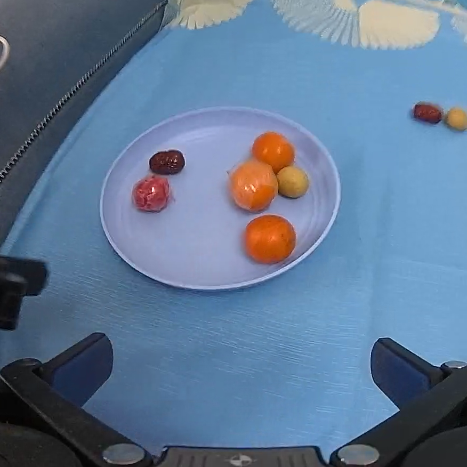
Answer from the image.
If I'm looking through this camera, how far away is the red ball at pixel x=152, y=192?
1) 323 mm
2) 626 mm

1) 323 mm

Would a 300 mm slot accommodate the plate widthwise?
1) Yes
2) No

1) Yes

